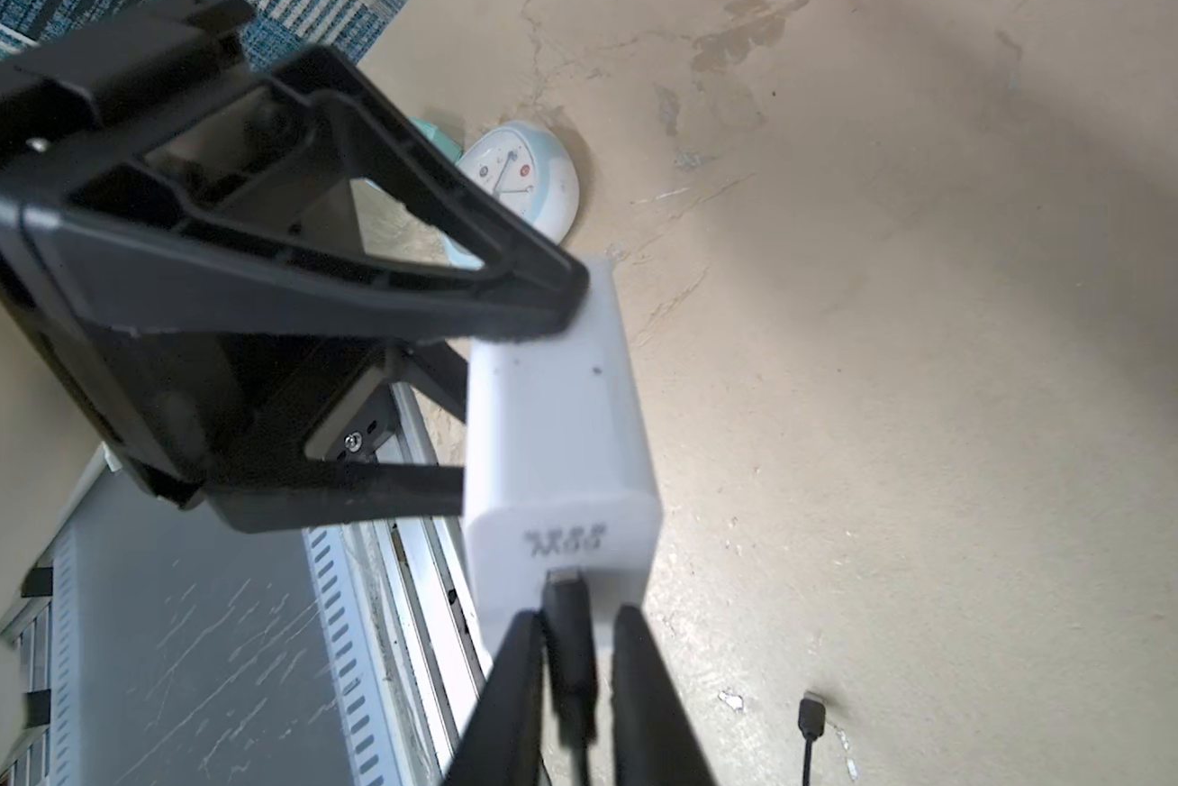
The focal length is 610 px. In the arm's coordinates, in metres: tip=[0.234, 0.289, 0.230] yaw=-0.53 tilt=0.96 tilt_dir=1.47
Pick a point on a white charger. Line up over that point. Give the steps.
White charger: at (559, 443)
Spot straight below the gripper: (583, 652)
Error right in the image ≈ 0.003 m
Error up in the image ≈ 0.028 m
Image right, in the arm's axes = (cos(yaw), sin(yaw)) = (cos(-0.53), sin(-0.53)) = (0.863, -0.506)
Image up, in the arm's axes = (-sin(yaw), cos(yaw)) = (0.506, 0.863)
Move = error right · image right + error up · image up = 0.003 · (0.863, -0.506) + 0.028 · (0.506, 0.863) = (0.017, 0.023) m
Target = tip + move = (0.234, 0.289) + (0.017, 0.023) = (0.251, 0.312) m
Length of the move = √(0.017² + 0.023²) = 0.029 m
Lined up to begin with (within 0.02 m)? 0.029 ≥ 0.02, so no
